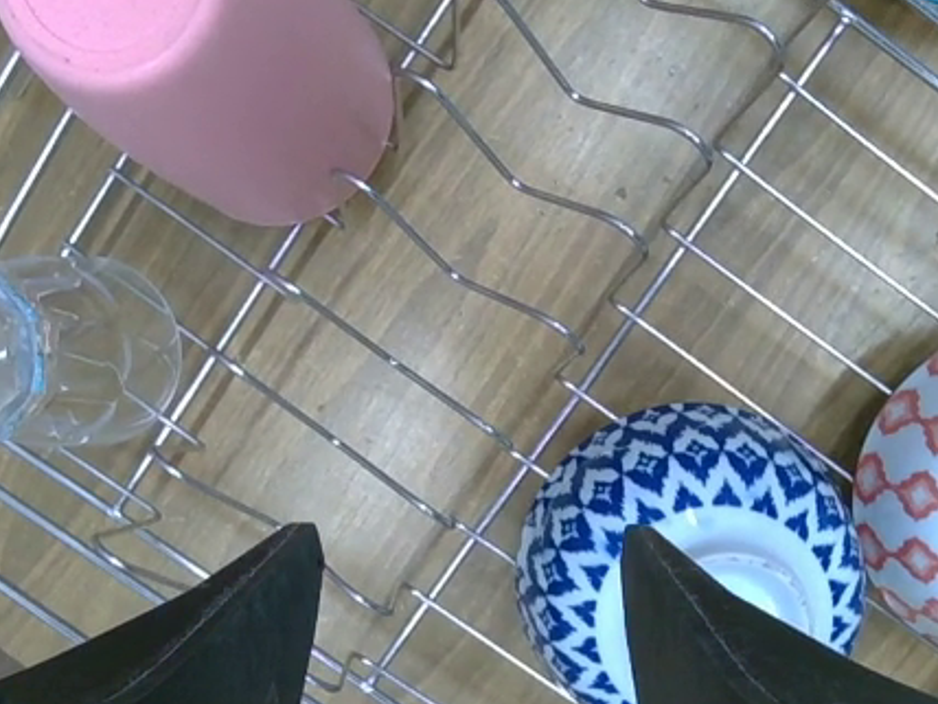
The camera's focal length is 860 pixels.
Question: To get the pink cup centred in the shot as soon as possible, should the camera turn right or left? Return JSON.
Answer: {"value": "left"}

Question: To set a cup down right next to the rack at (794, 174), which side of the image should it go on, right or left? Return JSON.
Answer: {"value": "right"}

Question: Gripper's trailing side when heading for the pink cup, camera view: left or right? Return JSON.
Answer: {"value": "right"}

